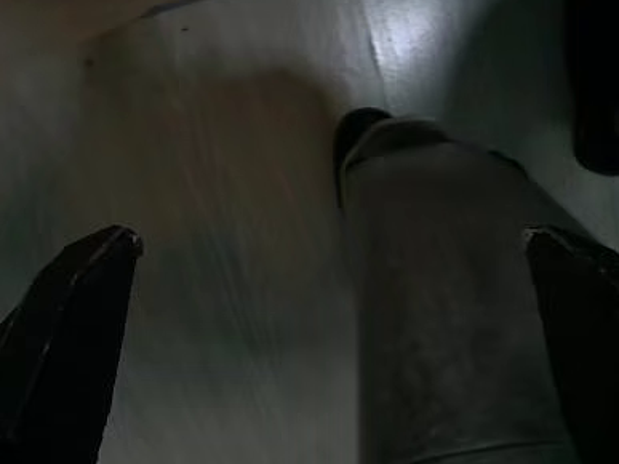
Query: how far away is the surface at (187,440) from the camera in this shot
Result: About 67.5 cm.
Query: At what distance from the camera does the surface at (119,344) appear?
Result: About 9.9 cm.
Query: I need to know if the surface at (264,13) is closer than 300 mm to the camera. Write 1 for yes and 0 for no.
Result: 0
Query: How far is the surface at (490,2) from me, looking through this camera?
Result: About 53.8 cm.
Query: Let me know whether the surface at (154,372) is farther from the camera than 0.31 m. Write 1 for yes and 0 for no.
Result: 1
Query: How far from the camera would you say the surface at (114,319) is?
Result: About 9.7 cm.
